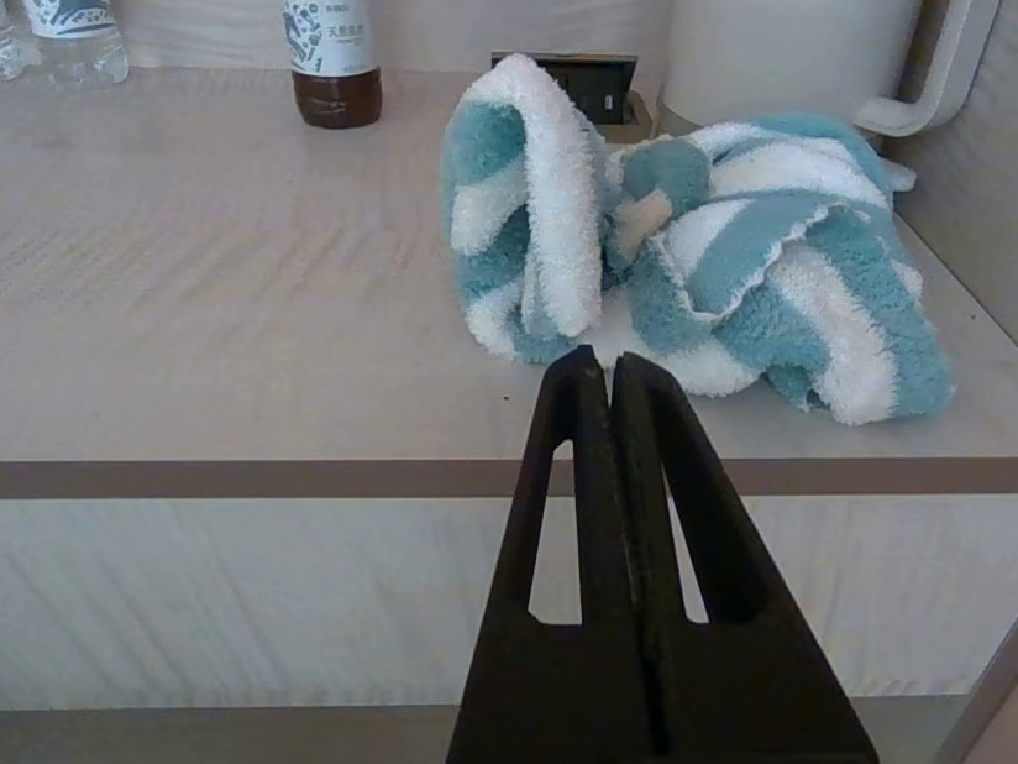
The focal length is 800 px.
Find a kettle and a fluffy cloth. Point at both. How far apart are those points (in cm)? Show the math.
Kettle: pixel (787, 31), depth: about 42.1 cm
Fluffy cloth: pixel (693, 251), depth: about 32.3 cm
Difference in the image plane: about 15.4 cm
Depth difference = 42.1 - 32.3 = 9.8 cm
Distance = sqrt(difference in the image plane^2 + depth difference^2) = sqrt(15.4^2 + 9.8^2) = 18.3 cm
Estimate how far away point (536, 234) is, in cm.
28.4
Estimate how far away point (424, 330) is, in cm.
38.6
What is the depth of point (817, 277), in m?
0.310
